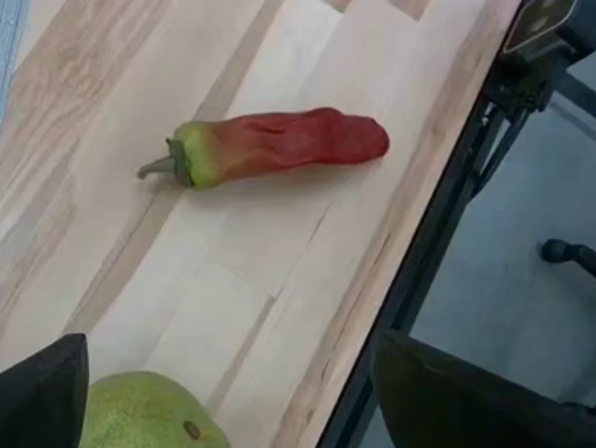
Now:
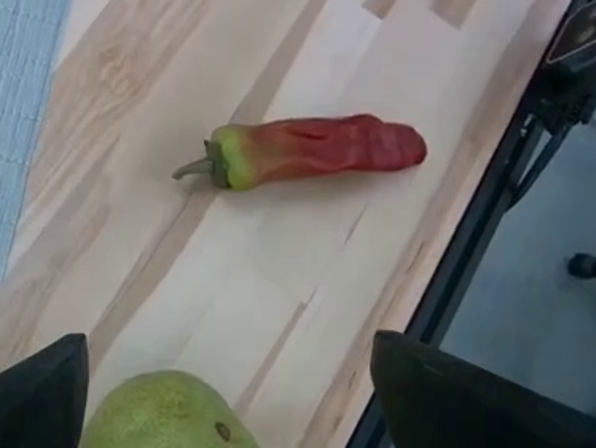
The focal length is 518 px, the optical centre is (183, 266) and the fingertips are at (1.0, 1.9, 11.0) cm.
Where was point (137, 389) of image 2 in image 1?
[104, 391]
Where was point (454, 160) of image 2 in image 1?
[417, 151]
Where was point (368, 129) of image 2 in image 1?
[330, 123]
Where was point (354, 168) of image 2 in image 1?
[318, 161]
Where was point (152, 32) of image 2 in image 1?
[112, 31]
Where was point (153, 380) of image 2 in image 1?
[121, 381]
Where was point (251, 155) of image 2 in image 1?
[214, 152]
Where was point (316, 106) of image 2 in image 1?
[278, 101]
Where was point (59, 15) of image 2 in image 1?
[16, 15]
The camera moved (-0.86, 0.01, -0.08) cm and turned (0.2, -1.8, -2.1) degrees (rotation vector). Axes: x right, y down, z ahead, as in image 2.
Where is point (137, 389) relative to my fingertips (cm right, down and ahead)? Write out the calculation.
Match in image 1: (104, 391)
Lens distortion: small
With the camera's turn undone = (104, 391) rotated by (-0.2, 1.8, 2.1) degrees = (116, 390)
Shift in x = 116 - 137 = -21 px
Pixels from centre = 116 - 183 = -67 px
Depth = (focal length * move right - pixels from centre * move ahead) / shift = (518 * (-0.86) - (-67) * (-0.08)) / (-21) = (-445.48 - 5.36) / (-21) = -450.84 / (-21) = 21.5 cm
Right of the camera = (x - centre x) * depth / focal length = (137 - 183) * 21.5 / 518 = -1.9 cm
Down from the camera = (y - centre y) * depth / focal length = (389 - 266) * 21.5 / 518 = 5.1 cm
From the fingertips = (right, down, depth) - fingertips = (-1.9, 5.1, 21.5) - (1.0, 1.9, 11.0) = (-2.9, 3.2, 10.5) cm
If I closed now, would that point be between the fingertips? no
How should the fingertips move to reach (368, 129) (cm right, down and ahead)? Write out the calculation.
Match in image 1: (330, 123)
Lens distortion: small, but the parallax is too slight for a reliable depth
Depth by eye: about 26.4 cm
Right of the camera = (x - centre x) * depth / focal length = (368 - 183) * 26.4 / 518 = 9.4 cm
Down from the camera = (y - centre y) * depth / focal length = (129 - 266) * 26.4 / 518 = -7.0 cm
From the fingertips = (right, down, depth) - fingertips = (9.4, -7.0, 26.4) - (1.0, 1.9, 11.0) = (8.4, -8.9, 15.4) cm
If I closed now, would that point be between the fingertips? no
